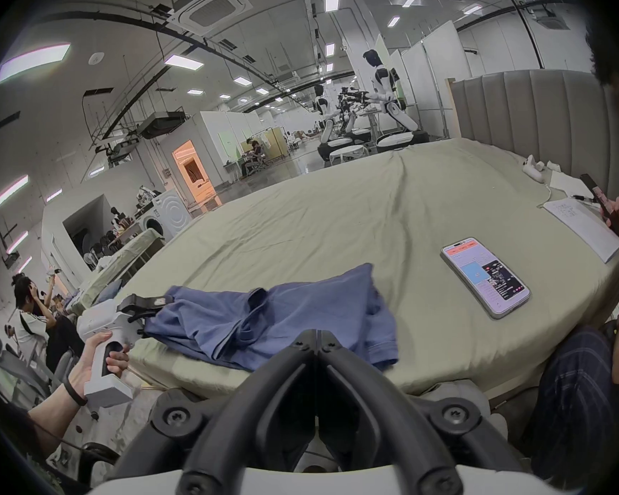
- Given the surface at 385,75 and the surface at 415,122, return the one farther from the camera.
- the surface at 415,122
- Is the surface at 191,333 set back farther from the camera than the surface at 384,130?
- nope
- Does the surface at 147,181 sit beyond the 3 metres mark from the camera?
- yep
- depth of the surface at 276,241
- 0.52 metres
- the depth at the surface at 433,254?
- 0.29 metres
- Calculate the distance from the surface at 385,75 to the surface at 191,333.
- 2.78 metres
